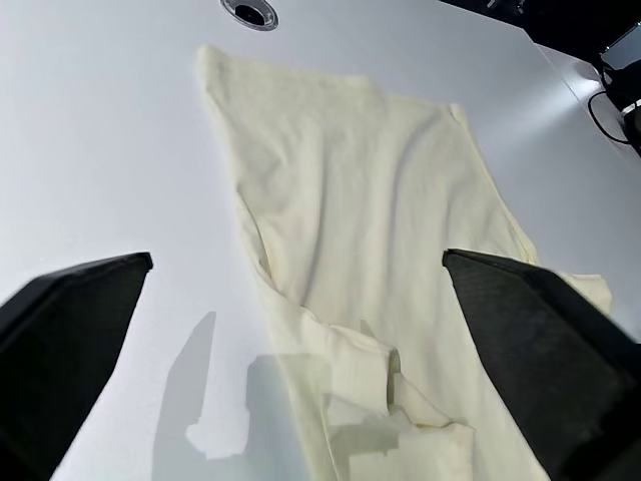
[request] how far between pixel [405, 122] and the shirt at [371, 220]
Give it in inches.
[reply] 6.3 in.
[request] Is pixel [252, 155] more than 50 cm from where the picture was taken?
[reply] No.
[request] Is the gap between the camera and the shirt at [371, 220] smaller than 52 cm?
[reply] Yes.
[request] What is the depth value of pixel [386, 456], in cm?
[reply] 18.1 cm.
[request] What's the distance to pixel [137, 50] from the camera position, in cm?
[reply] 24.1 cm.
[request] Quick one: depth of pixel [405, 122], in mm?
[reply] 348 mm.
